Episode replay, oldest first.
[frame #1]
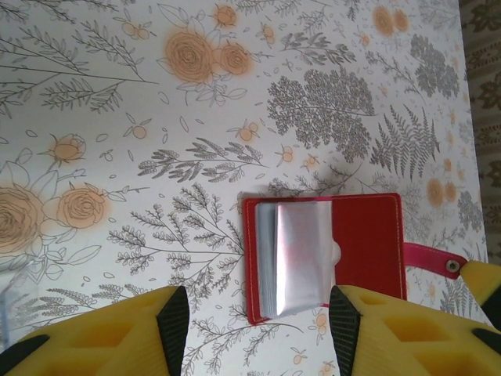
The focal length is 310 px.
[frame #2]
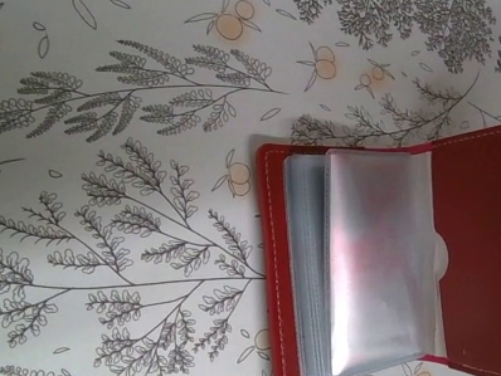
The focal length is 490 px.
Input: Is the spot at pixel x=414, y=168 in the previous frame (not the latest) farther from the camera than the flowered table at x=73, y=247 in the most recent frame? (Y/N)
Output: Y
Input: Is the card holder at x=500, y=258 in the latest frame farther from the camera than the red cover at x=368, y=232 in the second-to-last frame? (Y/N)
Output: N
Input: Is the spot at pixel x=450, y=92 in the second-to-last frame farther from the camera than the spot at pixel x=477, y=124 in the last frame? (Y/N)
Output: Y
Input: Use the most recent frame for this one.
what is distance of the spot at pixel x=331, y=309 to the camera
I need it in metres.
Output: 0.193
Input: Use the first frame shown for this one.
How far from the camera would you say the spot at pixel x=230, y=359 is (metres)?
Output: 0.242
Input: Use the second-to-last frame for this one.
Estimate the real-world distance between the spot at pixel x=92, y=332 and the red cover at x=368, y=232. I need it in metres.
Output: 0.250
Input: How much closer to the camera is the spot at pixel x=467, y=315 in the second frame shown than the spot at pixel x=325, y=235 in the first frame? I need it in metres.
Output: 0.074
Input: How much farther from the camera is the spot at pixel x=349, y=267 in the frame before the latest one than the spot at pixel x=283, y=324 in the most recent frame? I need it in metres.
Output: 0.086
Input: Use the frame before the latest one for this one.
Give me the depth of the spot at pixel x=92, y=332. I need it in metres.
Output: 0.068
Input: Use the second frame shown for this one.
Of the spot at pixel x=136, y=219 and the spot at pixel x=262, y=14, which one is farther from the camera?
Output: spot at pixel x=262, y=14
